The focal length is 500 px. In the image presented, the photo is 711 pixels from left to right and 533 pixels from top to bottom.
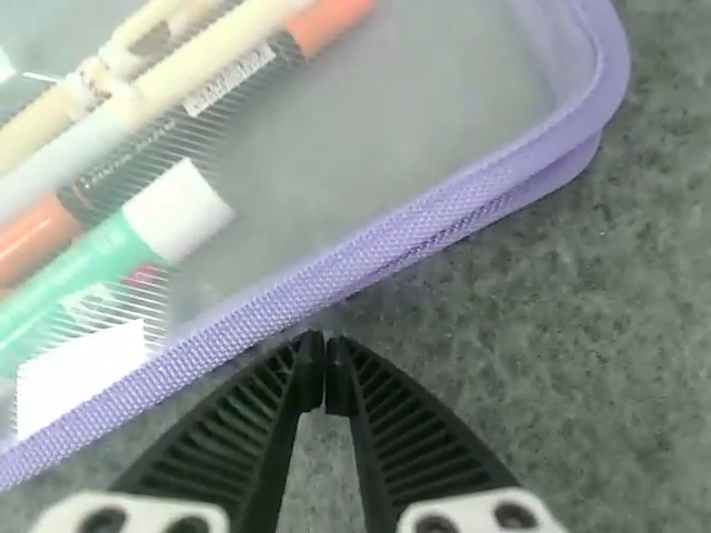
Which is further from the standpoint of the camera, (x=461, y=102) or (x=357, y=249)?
(x=461, y=102)

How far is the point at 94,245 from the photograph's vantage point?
5.14 inches

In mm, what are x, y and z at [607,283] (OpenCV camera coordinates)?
(62, 4, 131)

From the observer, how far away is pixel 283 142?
13.8 centimetres

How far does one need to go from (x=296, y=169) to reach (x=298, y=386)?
5.9cm

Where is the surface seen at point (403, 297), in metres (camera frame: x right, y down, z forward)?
(0.010, 0.008, 0.133)

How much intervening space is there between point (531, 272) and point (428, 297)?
28 millimetres

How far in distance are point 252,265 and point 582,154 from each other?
0.301 ft

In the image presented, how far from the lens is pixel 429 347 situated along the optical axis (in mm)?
131

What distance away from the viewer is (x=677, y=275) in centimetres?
13.0

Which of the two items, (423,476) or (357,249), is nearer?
(423,476)

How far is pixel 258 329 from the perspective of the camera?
0.376 feet

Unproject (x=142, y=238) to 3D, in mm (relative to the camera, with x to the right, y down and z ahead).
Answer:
(-58, -8, 130)

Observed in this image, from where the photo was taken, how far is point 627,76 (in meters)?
0.13

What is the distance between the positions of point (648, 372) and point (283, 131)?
114 millimetres

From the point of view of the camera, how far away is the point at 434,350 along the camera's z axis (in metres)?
0.13

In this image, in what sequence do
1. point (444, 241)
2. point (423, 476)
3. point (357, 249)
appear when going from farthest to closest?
point (444, 241) → point (357, 249) → point (423, 476)

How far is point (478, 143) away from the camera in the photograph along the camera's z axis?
0.14 m

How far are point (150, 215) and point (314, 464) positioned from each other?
7.7cm

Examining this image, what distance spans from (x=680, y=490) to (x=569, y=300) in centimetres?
5.3

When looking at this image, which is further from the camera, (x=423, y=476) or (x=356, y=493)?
(x=356, y=493)

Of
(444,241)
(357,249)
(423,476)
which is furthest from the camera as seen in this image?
(444,241)

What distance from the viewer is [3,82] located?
5.50 inches
